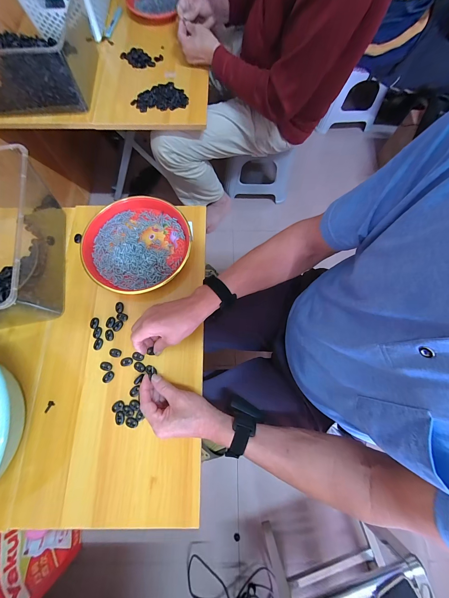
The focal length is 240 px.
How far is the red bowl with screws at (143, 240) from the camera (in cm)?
50.7
